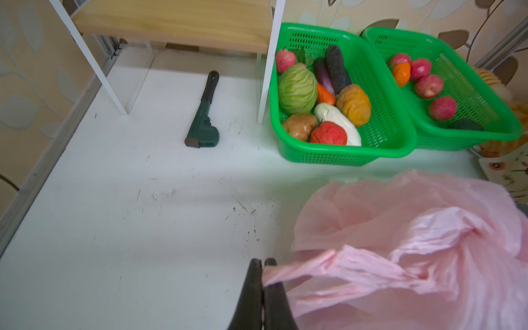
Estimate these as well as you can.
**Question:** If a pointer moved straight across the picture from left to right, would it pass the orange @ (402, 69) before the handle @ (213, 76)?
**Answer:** no

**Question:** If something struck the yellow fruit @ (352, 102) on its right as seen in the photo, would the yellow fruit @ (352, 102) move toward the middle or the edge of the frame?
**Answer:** the middle

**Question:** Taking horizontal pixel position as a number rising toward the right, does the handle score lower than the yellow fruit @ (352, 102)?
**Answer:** yes

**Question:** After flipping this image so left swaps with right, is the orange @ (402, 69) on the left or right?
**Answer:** left

